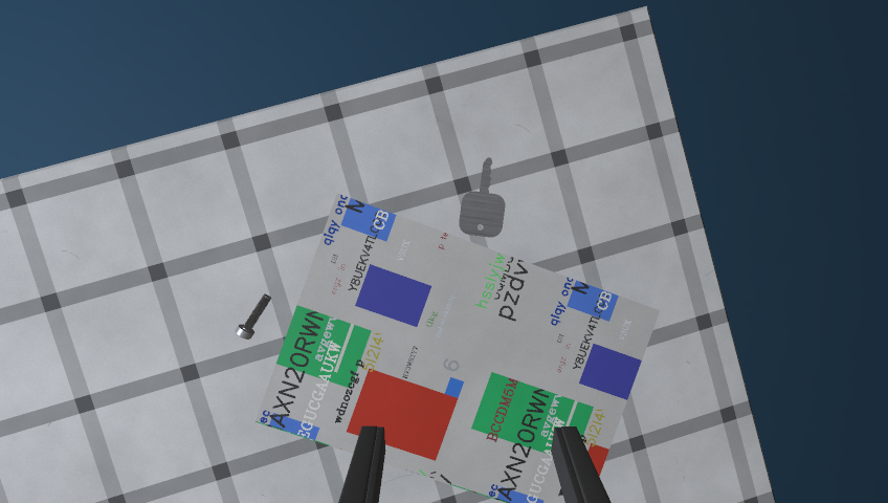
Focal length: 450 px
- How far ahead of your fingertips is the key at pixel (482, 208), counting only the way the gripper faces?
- Estimated 14.3cm.
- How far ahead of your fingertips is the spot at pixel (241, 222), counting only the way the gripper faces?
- Estimated 13.6cm.
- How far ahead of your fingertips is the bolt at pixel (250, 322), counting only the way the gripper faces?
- Estimated 10.9cm.
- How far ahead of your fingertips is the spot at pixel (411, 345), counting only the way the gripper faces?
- Estimated 9.0cm.
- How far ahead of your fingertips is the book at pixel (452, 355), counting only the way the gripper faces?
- Estimated 8.9cm.
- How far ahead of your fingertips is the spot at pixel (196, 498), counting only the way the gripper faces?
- Estimated 7.5cm.
